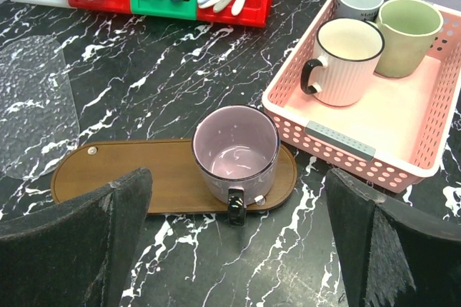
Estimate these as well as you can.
Q: Determine the axial distance between the fingertips and the tray seen at (x=84, y=171). Answer in centimeters. Format: JSON
A: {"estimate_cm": 14.0}
Q: Which is closer to the end-of-arm tool, the white ribbed mug seen at (x=349, y=41) or the purple mug seen at (x=236, y=138)? Format: JSON
A: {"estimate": "purple mug"}
Q: teleop check: sideways distance from claw to the green mug seen at (x=409, y=19)? Answer in centimeters. Format: JSON Count right as positive.
A: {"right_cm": 24.7}
Q: Could you estimate how far the pink basket seen at (x=379, y=137) is from the fingertips of the gripper? Answer in centimeters. Format: JSON
A: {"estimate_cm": 34.4}
